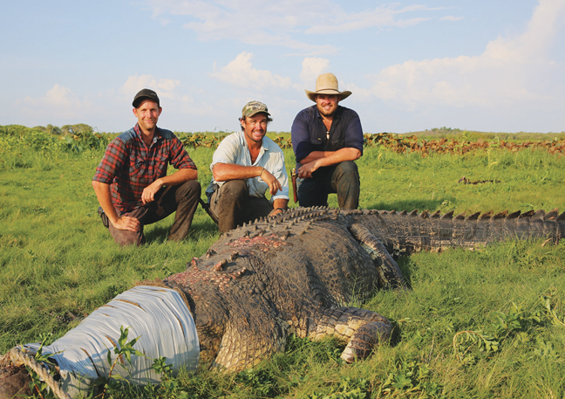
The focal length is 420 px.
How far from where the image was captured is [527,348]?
2710mm

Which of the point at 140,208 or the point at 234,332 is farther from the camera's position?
the point at 140,208

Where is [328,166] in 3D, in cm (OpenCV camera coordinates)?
(70, -51, 646)

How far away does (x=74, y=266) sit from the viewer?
4.47 meters

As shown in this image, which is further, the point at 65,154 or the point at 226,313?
the point at 65,154

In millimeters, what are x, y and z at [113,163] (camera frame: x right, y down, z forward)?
(-2096, -444, 5196)

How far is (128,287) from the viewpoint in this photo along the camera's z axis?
3.85 metres

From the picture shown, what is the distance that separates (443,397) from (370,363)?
1.43ft

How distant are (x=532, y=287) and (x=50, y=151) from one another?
41.8ft

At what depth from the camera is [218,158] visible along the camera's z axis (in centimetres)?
541

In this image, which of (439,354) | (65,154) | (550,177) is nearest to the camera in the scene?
(439,354)

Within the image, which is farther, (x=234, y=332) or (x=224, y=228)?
(x=224, y=228)

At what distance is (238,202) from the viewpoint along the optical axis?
530 centimetres

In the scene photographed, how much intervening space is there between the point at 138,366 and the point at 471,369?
188 cm

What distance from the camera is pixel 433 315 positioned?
10.7 feet

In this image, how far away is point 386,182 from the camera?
10.1m

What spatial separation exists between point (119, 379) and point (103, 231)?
423cm

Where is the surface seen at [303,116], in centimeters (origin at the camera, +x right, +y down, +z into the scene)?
(33, -127, 649)

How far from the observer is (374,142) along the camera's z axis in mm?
16305

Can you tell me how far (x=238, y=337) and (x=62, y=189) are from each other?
754 centimetres

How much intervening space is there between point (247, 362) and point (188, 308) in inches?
19.0

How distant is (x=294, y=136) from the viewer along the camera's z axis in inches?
257

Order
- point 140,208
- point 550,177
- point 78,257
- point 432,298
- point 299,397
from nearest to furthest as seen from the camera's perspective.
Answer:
point 299,397 → point 432,298 → point 78,257 → point 140,208 → point 550,177
